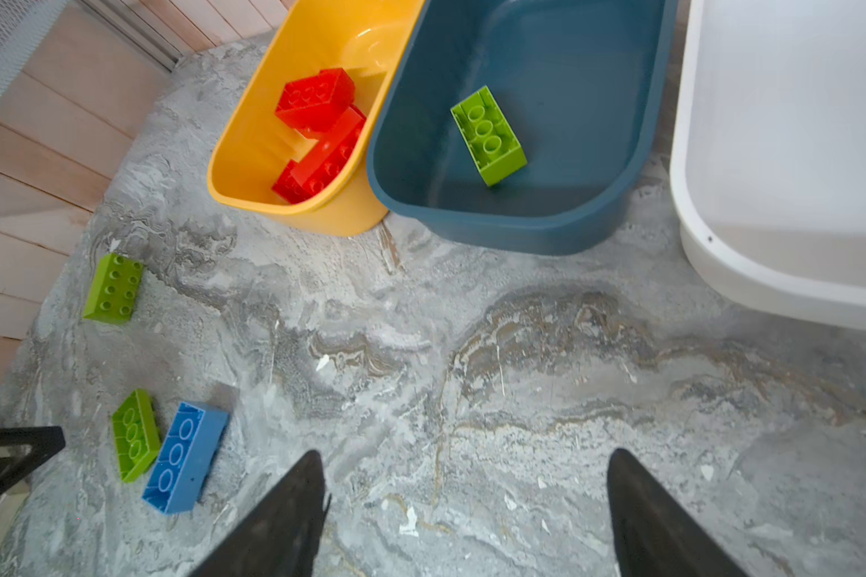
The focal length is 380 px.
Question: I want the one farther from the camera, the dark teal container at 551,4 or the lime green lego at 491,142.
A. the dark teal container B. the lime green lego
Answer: A

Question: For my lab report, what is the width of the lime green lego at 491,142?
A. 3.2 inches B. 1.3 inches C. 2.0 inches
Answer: B

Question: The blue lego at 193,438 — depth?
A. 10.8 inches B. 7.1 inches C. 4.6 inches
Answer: A

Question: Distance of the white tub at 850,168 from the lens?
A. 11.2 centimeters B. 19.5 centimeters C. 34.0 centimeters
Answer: B

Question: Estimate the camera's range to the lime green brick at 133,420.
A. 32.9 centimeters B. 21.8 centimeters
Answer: A

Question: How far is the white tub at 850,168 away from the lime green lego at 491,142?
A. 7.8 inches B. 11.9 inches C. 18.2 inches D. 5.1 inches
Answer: A

